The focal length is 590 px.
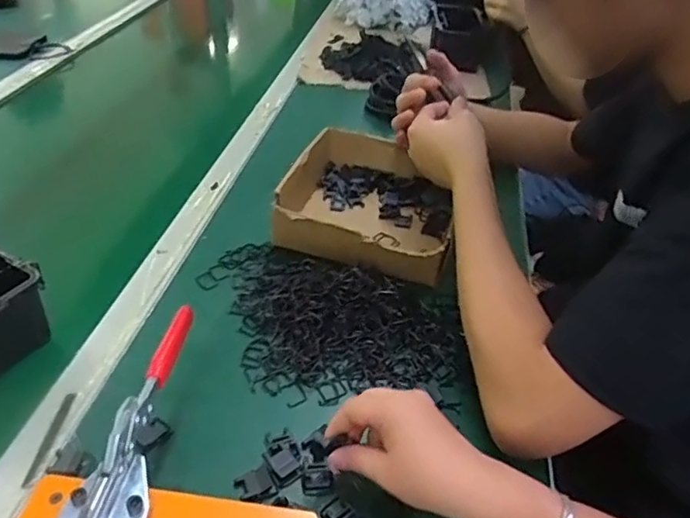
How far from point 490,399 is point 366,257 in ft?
0.73

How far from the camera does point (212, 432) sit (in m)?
0.50

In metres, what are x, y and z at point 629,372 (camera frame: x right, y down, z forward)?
(0.250, 0.100, 0.522)

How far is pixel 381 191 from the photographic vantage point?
2.582 feet

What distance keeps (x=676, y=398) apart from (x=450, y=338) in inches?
7.94

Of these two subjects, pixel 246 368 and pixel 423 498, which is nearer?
pixel 423 498

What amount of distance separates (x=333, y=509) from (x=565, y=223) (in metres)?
0.82

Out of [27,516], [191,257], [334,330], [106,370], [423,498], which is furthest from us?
[191,257]

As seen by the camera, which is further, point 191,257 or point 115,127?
point 115,127

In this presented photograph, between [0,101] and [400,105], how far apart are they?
68.1cm

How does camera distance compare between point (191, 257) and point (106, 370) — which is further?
point (191, 257)

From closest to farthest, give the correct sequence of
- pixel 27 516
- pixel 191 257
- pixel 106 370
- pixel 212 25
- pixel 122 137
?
pixel 27 516 → pixel 106 370 → pixel 191 257 → pixel 122 137 → pixel 212 25

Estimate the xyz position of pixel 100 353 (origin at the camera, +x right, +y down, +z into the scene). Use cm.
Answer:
(-22.9, 8.8, 54.7)

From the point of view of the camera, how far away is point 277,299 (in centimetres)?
59.7

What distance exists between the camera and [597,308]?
0.51 m

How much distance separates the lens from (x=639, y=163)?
0.60 metres

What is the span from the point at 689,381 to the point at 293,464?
331 millimetres

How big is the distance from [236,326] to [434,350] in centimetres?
19.9

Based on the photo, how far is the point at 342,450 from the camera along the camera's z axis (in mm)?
441

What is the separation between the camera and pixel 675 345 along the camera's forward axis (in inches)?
18.54

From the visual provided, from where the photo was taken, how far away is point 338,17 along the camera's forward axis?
125.8 centimetres

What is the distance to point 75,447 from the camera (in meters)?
0.47

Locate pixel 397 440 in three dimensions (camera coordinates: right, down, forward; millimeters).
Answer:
(36, 127, 411)
